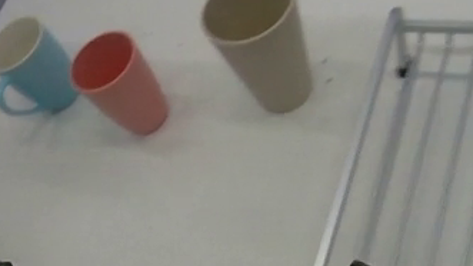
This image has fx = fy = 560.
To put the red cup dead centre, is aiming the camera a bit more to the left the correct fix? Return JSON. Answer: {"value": "yes"}
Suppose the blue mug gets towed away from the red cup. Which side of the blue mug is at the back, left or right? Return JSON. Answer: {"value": "right"}
